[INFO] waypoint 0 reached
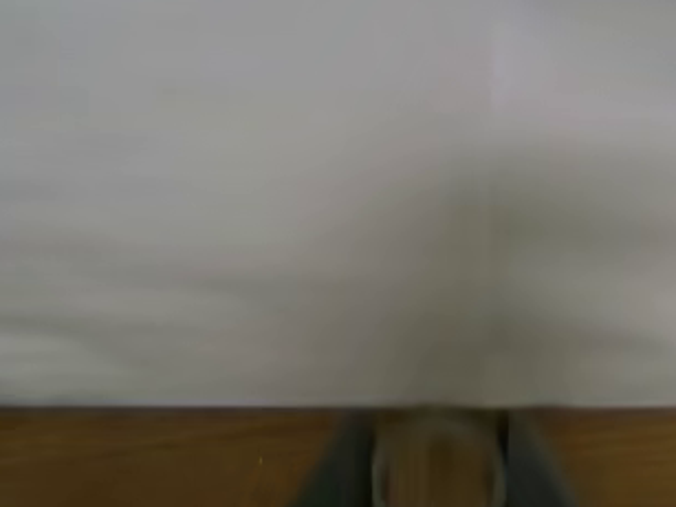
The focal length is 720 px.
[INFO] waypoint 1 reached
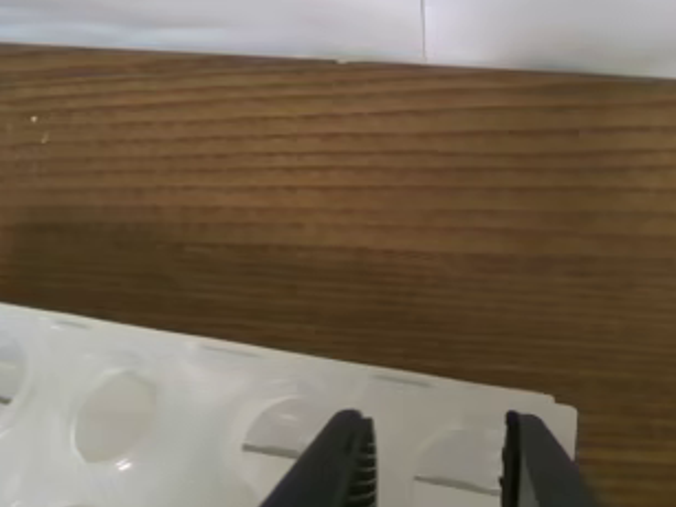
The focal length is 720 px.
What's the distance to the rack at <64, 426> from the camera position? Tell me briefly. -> The rack at <64, 426> sits about 5.3 in away.
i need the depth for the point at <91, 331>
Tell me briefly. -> Roughly 5.6 in from the viewpoint.
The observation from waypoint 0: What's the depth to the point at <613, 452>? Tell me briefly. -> Estimated at 17.1 in.
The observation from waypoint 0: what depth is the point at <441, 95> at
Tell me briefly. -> Close to 12.3 in.
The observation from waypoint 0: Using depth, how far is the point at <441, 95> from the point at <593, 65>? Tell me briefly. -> Just about 2.6 in.
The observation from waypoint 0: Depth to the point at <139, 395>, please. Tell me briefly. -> 20.5 in or so.
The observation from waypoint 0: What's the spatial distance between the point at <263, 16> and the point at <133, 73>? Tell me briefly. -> Close to 2.7 in.
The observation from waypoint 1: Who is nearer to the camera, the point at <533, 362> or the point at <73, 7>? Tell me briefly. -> I'd say the point at <533, 362>.
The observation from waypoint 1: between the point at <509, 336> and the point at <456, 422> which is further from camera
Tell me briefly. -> I'd go with the point at <509, 336>.
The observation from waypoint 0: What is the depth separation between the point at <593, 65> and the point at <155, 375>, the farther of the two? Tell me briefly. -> The point at <155, 375> is 8.9 in farther back.
